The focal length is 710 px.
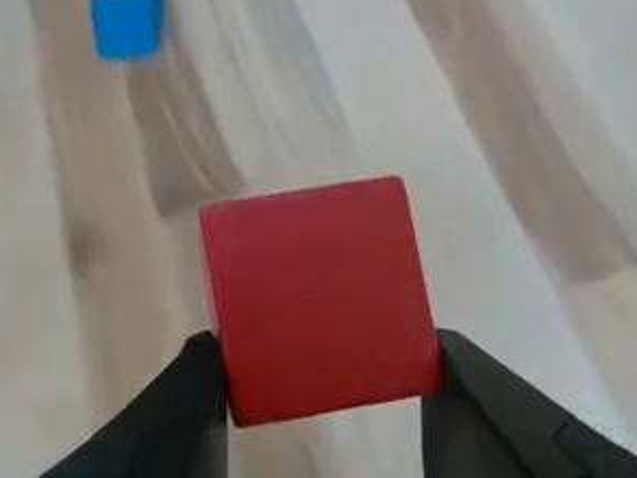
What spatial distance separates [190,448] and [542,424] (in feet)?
0.123

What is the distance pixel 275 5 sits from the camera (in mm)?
331

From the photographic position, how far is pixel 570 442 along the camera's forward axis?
73 mm

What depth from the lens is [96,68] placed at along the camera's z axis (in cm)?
33.7

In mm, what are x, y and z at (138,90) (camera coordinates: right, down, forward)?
(-86, -70, 326)

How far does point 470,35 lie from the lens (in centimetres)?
30.3

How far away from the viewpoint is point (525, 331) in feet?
0.813

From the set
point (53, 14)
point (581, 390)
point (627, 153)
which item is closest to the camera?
point (581, 390)

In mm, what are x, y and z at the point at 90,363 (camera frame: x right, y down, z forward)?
(-91, 50, 272)

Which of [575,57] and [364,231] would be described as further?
[575,57]

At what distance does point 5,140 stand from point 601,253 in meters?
0.266

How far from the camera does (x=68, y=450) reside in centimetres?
25.9

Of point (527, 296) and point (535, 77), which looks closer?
point (527, 296)

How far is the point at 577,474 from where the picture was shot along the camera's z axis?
66mm

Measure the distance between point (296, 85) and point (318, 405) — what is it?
0.763 feet

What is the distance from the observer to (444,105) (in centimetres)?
29.1

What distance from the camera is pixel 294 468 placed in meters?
0.242

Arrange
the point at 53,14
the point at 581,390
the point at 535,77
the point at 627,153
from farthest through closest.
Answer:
the point at 53,14 > the point at 535,77 > the point at 627,153 > the point at 581,390

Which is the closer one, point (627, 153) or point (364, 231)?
point (364, 231)

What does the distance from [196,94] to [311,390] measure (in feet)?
0.806

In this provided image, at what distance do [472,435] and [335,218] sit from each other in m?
0.034

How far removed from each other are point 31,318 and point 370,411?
14.7 centimetres

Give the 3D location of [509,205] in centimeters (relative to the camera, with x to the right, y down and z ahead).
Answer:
(6.9, -1.2, 26.8)
